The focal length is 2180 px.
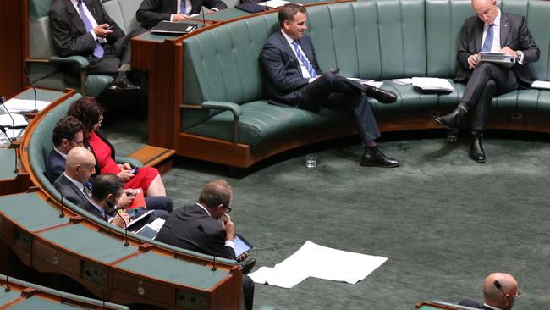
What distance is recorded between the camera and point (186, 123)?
15.5 m

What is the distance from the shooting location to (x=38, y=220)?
9.94 metres

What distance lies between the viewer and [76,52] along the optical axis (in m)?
16.5

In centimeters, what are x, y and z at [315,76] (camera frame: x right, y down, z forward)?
(30, -59, 1644)

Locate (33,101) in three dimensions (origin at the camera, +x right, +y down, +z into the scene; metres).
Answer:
(-1.51, -0.34, 13.62)

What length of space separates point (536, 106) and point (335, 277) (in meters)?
5.23

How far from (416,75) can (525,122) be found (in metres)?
1.16

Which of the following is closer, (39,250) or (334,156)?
(39,250)

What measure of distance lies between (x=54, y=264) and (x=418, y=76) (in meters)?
8.63

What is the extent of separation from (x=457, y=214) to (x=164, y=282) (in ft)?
18.3

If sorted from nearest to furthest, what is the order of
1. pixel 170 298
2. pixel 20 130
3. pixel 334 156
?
pixel 170 298, pixel 20 130, pixel 334 156

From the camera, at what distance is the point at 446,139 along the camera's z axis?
1720 centimetres

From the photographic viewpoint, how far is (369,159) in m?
15.9

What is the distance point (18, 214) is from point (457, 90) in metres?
7.62

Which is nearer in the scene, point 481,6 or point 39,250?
point 39,250

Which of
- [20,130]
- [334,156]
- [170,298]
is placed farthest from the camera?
[334,156]

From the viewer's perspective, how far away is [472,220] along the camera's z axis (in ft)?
45.6

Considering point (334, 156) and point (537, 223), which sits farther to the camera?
point (334, 156)

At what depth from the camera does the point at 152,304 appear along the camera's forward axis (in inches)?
353

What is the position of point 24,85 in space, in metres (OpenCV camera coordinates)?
(-1.94, -0.54, 16.89)

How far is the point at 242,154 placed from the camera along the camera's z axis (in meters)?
15.0

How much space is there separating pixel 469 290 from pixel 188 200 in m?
2.92

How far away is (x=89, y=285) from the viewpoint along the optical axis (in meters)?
9.30
